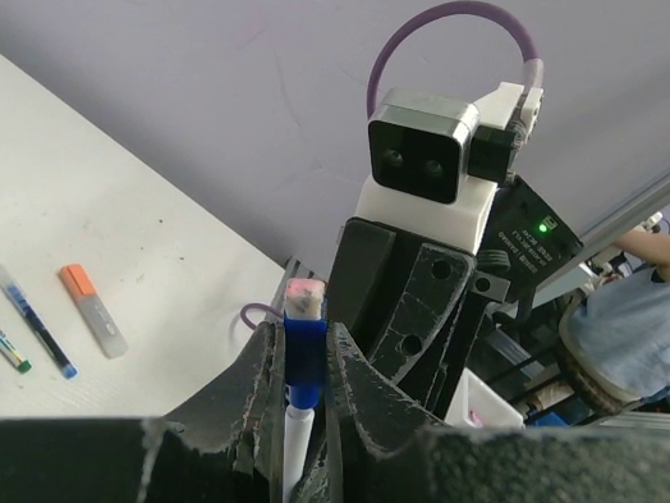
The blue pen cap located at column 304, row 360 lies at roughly 13 cm from the camera.
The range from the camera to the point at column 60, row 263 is 55 cm.
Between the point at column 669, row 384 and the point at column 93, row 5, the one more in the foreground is the point at column 93, row 5.
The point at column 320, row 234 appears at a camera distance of 82 cm.
